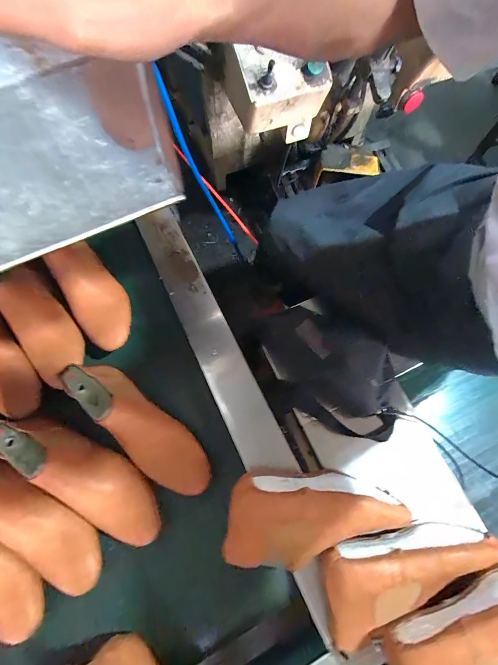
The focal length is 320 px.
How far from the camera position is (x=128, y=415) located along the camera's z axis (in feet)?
1.768

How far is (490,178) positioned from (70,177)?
0.618m

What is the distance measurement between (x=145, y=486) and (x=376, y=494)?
389 mm

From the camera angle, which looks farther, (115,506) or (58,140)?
(115,506)

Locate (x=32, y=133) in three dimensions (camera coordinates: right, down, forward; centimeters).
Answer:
(-13.5, -12.5, 19.8)

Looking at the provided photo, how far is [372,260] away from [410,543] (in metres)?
0.468

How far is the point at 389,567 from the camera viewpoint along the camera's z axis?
457 mm

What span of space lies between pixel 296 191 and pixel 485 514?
126.7 centimetres

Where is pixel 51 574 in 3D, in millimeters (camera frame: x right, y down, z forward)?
(-290, 355, 495)

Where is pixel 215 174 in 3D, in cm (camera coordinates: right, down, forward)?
(-15.3, -74.6, 146.3)

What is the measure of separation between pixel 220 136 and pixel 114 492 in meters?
1.332

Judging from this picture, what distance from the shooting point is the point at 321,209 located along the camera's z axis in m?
0.706

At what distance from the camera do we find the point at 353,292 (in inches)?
23.75

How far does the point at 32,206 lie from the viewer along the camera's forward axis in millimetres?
246

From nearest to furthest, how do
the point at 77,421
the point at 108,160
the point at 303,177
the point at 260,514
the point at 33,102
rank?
the point at 33,102 < the point at 108,160 < the point at 260,514 < the point at 77,421 < the point at 303,177

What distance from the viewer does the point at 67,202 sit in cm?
25.8

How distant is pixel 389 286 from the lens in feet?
1.919

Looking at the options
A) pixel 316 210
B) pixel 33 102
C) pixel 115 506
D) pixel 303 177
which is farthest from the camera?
pixel 303 177

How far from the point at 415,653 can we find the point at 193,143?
61.11 inches

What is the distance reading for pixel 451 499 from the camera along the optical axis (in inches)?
21.98

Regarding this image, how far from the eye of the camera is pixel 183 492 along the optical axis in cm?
55.2

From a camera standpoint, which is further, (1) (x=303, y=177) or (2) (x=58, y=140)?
(1) (x=303, y=177)

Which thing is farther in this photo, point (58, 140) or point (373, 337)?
point (373, 337)
